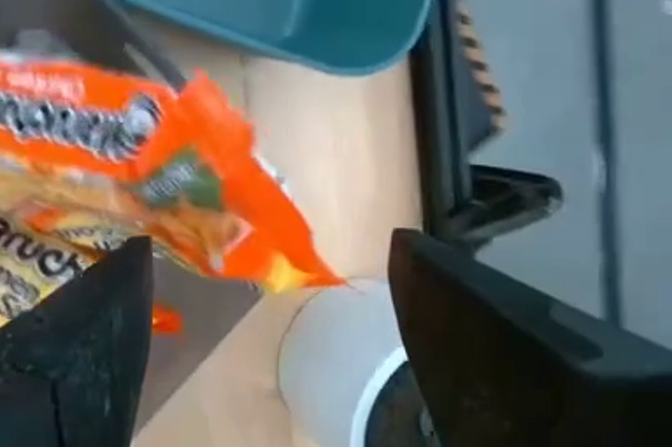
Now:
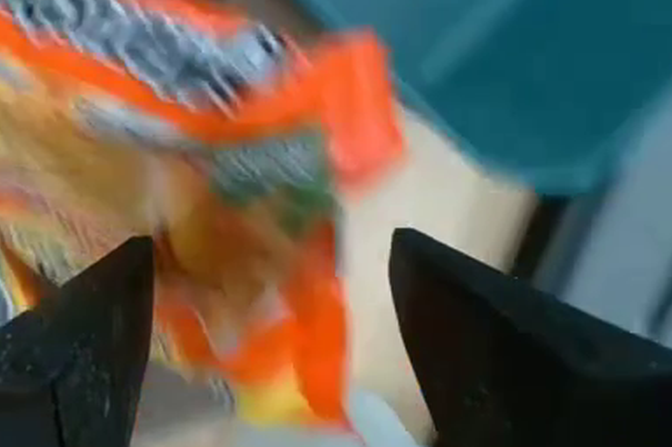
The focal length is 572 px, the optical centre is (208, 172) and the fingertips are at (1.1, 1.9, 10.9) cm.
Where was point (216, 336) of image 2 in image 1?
[212, 262]
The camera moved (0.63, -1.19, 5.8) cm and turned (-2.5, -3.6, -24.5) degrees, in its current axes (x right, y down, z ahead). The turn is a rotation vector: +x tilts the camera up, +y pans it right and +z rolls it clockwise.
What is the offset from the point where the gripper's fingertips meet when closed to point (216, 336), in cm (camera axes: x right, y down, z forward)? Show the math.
In image 1: (212, 262)
Lens distortion: small
With the camera's turn undone = (212, 262) rotated by (2.5, 3.6, 24.5) degrees = (215, 238)
Disparity in y = 238 - 336 = -98 px
Pixels from centre = 238 - 172 = 66 px
Depth = (focal length · move down - pixels from centre · move ahead) / disparity = (572 · (-1.19) - 66 · 5.8) / (-98) = (-680.68 - 382.8) / (-98) = -1063.48 / (-98) = 10.9 cm
Right of the camera = (x - centre x) · depth / focal length = (216 - 208) · 10.9 / 572 = 0.2 cm
Down from the camera = (y - centre y) · depth / focal length = (336 - 172) · 10.9 / 572 = 3.1 cm
From the fingertips = (right, down, depth) - fingertips = (0.2, 3.1, 10.9) - (1.1, 1.9, 10.9) = (-0.9, 1.2, 0.0) cm
Would the fingertips close on that exact spot? maybe
